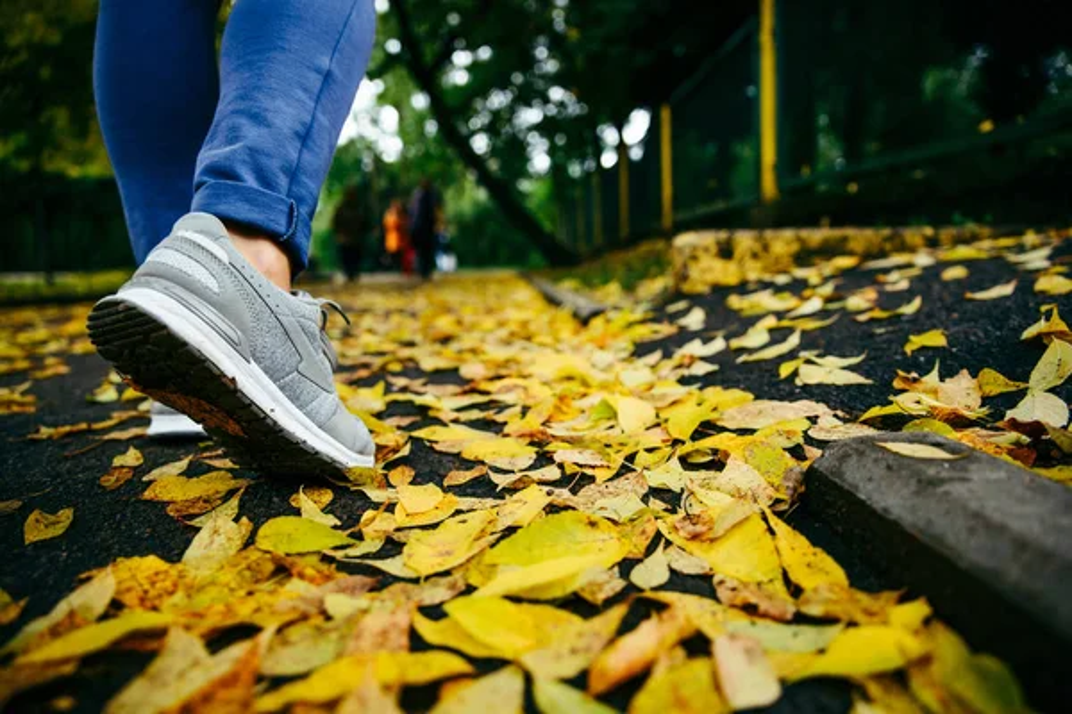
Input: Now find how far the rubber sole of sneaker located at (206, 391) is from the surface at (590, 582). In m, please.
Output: It's about 0.293 meters.
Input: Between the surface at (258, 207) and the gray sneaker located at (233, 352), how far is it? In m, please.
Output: Close to 0.114 meters.
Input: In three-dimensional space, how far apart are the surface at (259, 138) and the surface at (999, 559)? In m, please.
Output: Straight line: 0.555 meters.
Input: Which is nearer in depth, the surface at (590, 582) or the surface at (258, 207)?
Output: The surface at (590, 582), by the look of it.
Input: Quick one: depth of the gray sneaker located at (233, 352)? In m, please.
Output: Maybe 0.512 meters.
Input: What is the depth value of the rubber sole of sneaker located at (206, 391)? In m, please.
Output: Roughly 0.500 meters from the viewpoint.
